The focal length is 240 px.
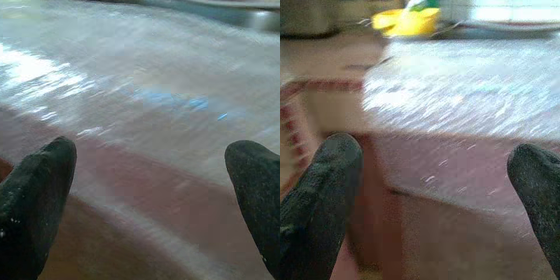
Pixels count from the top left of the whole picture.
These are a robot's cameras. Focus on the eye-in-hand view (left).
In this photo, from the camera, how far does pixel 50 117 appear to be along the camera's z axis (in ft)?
0.765

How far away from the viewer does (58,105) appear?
21.9 cm

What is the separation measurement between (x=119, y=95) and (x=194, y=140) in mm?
71

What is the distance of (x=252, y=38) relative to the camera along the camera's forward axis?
269 mm

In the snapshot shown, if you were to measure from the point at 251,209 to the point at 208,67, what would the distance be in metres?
0.145

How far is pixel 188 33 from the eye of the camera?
0.859ft

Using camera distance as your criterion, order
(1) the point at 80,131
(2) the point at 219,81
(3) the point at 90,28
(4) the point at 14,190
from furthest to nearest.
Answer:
(3) the point at 90,28, (1) the point at 80,131, (2) the point at 219,81, (4) the point at 14,190

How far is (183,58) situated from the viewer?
0.689 feet

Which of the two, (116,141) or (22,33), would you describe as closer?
(116,141)

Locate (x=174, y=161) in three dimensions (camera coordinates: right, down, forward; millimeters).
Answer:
(27, 17, 191)

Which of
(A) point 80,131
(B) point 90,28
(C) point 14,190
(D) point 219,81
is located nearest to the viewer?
(C) point 14,190

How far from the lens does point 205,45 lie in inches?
9.29

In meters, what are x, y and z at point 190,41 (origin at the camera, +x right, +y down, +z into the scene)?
(0.052, -0.103, 0.244)

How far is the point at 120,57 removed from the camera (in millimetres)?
208

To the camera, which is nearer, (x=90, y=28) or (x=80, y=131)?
(x=80, y=131)

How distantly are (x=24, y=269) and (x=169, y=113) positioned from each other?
145 millimetres

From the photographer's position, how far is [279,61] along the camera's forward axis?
0.724 ft

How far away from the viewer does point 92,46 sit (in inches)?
8.77

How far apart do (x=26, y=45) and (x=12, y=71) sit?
29 mm

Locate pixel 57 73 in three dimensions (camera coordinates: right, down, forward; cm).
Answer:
(-7.7, -6.3, 21.8)

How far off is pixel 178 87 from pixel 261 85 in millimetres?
63

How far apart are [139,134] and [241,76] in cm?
9.5
